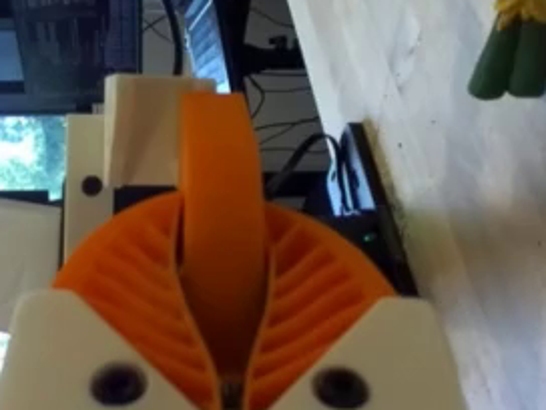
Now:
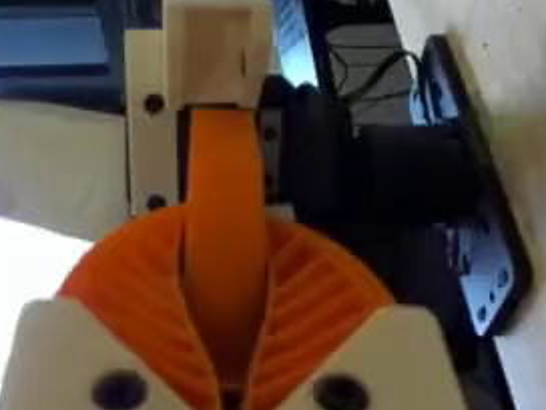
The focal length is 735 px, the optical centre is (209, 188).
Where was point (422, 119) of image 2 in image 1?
[340, 203]
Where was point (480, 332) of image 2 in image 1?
out of view
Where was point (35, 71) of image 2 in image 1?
out of view
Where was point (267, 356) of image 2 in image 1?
on the gripper
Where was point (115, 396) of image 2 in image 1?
on the gripper
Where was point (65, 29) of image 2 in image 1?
out of view
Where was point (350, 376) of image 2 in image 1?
on the gripper
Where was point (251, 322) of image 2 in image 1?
on the gripper
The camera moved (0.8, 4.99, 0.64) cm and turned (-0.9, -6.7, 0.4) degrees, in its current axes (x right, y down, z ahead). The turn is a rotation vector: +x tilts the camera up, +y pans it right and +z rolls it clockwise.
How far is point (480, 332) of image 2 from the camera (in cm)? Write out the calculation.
Same point in image 1: out of view, so can't triangulate
Depth by eye ~ 43.5 cm
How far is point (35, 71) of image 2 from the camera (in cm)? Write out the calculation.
Same point in image 1: out of view, so can't triangulate
Depth by eye ~ 414.8 cm
